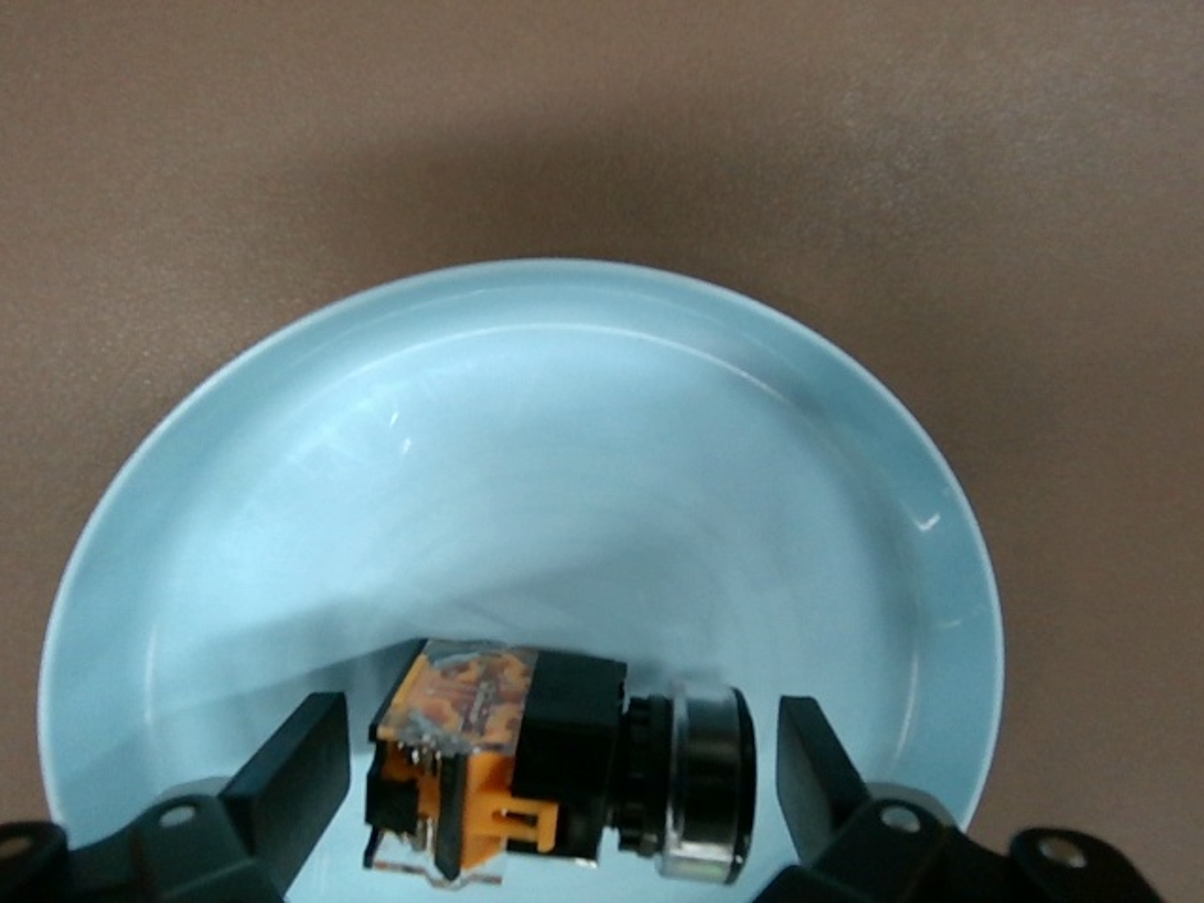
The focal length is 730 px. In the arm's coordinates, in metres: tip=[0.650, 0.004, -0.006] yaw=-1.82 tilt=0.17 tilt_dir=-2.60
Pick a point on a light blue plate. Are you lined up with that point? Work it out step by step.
Light blue plate: pixel (608, 459)
Spot straight below the gripper: (562, 735)
Error right in the image: about 0.010 m
Error up in the image: about 0.066 m
Image right, in the arm's axes = (cos(yaw), sin(yaw)) = (cos(-1.82), sin(-1.82)) = (-0.247, -0.969)
Image up, in the arm's axes = (-sin(yaw), cos(yaw)) = (0.969, -0.247)
Move = error right * image right + error up * image up = 0.010 * (-0.247, -0.969) + 0.066 * (0.969, -0.247) = (0.061, -0.026) m
New position = tip + move = (0.650, 0.004) + (0.061, -0.026) = (0.711, -0.022) m
Length of the move = sqrt(0.061^2 + (-0.026)^2) = 0.066 m
Lined up (within 0.02 m)? 0.066 >= 0.02, so no
